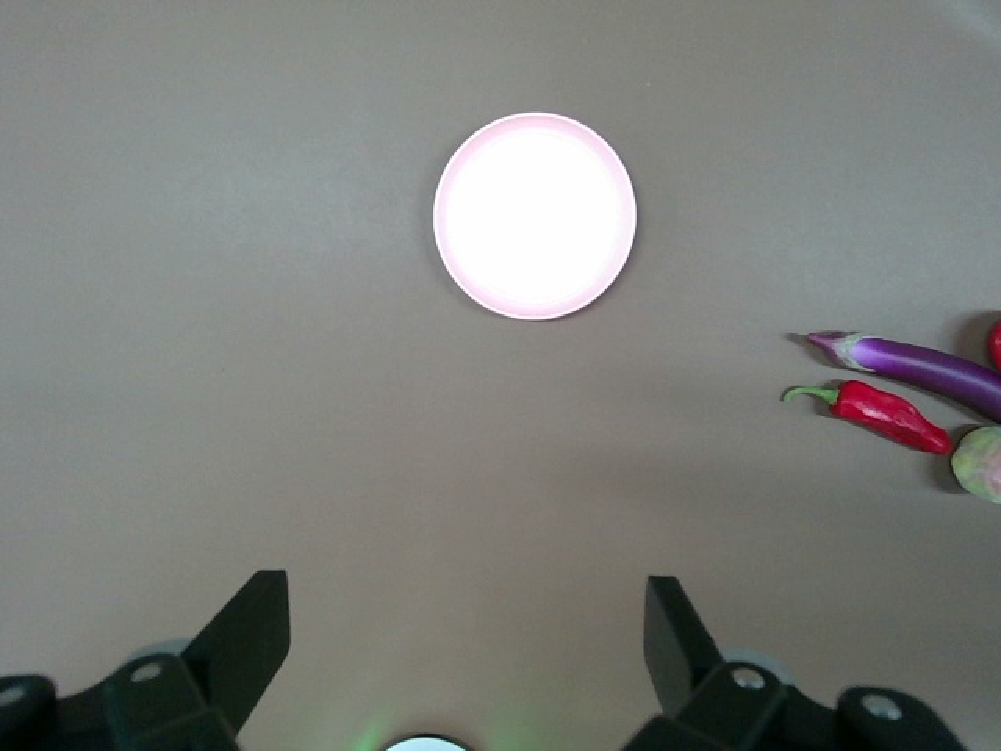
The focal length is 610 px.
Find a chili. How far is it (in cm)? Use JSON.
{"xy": [861, 402], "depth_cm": 61.2}
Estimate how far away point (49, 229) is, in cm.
63.0
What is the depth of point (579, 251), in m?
0.613
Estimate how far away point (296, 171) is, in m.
0.617
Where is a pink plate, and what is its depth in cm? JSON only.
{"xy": [534, 202], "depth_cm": 60.9}
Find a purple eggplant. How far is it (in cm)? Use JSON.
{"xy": [936, 371], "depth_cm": 60.1}
